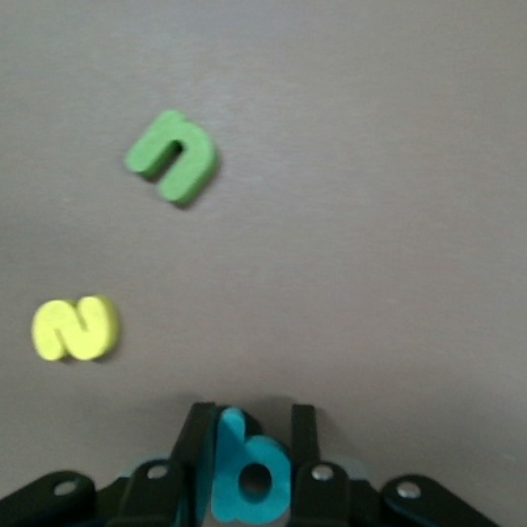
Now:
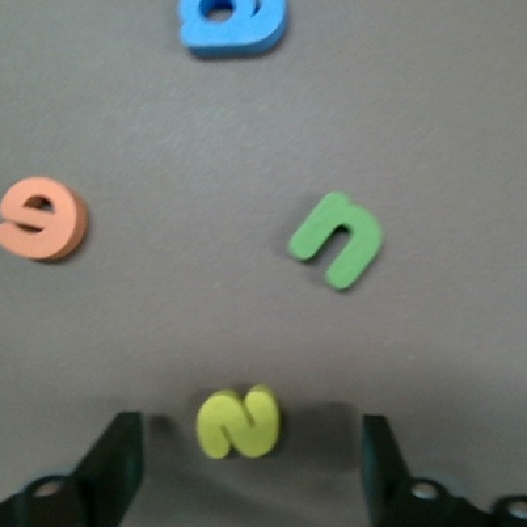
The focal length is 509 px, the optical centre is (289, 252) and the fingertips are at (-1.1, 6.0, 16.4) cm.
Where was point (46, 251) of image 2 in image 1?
out of view
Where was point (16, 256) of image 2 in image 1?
out of view
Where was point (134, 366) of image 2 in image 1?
out of view
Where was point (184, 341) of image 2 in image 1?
[30, 251]
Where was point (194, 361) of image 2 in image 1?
[39, 270]
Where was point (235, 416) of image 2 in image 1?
[68, 320]
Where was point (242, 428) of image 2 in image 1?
[75, 332]
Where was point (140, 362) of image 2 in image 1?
out of view
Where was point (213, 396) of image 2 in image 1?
[49, 301]
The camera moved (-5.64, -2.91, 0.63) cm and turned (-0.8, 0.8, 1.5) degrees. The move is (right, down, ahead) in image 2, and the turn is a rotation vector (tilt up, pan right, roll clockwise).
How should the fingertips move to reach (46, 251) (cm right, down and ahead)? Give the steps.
In image 1: out of view, so can't triangulate
Depth by eye ≈ 15.9 cm
Right of the camera = (x - centre x) * depth / focal length = (46 - 289) * 15.9 / 509 = -7.6 cm
Down from the camera = (y - centre y) * depth / focal length = (251 - 252) * 15.9 / 509 = 0.0 cm
Offset = (right, down, depth) - fingertips = (-7.6, 0.0, 15.9) - (-1.1, 6.0, 16.4) = (-6.5, -6.0, -0.5) cm
Is that point where the fingertips would close? no
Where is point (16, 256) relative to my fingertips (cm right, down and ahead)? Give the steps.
In image 1: out of view, so can't triangulate
Depth by eye ≈ 16.8 cm
Right of the camera = (x - centre x) * depth / focal length = (16 - 289) * 16.8 / 509 = -9.0 cm
Down from the camera = (y - centre y) * depth / focal length = (256 - 252) * 16.8 / 509 = 0.1 cm
Offset = (right, down, depth) - fingertips = (-9.0, 0.1, 16.8) - (-1.1, 6.0, 16.4) = (-7.9, -5.9, 0.4) cm
Is that point where the fingertips would close? no
